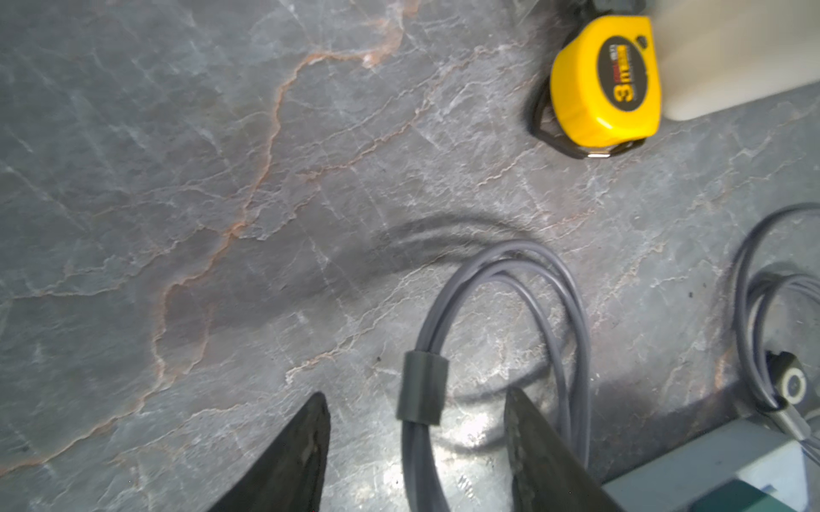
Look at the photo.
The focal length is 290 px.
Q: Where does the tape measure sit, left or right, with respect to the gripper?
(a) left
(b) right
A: b
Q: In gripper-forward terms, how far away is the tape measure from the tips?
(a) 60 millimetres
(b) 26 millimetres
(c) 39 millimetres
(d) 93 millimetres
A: d
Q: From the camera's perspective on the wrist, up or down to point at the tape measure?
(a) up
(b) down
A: a
